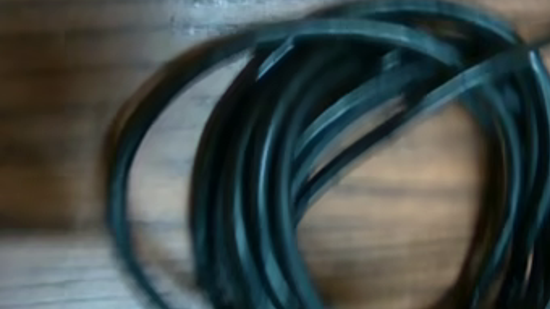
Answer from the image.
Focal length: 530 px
Q1. Please report the distance between the lens and the spot at pixel [329, 237].
A1. 0.137 metres.

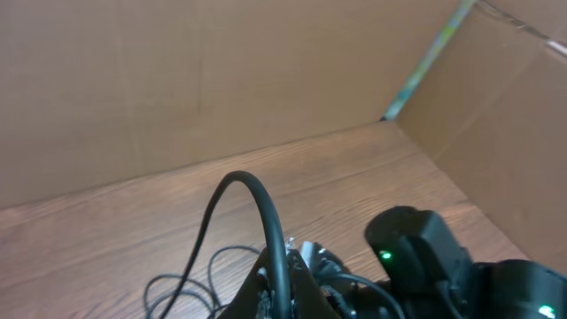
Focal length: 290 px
Q2. Please report the distance between the lens and the spot at pixel [72, 25].
A2. 0.409 metres.

